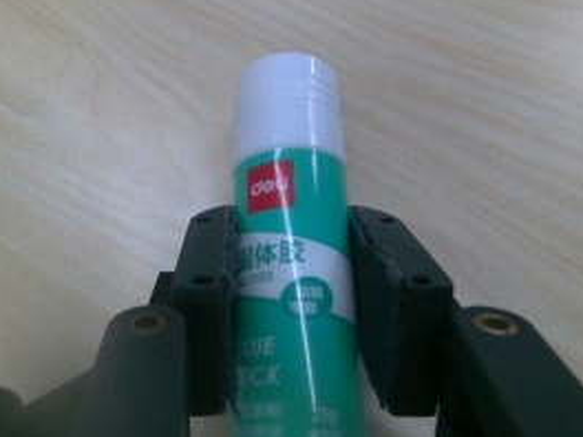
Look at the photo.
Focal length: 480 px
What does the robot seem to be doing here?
Gripping a glue stick

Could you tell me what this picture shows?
A dark two-fingered gripper is closed around a green glue stick with a white cap, above a light wood-grain surface.

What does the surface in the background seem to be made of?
It looks like light-coloured wood or a wood-grain laminate.

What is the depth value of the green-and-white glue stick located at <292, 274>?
0.084 m

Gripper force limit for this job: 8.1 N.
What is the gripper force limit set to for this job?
8.1 N

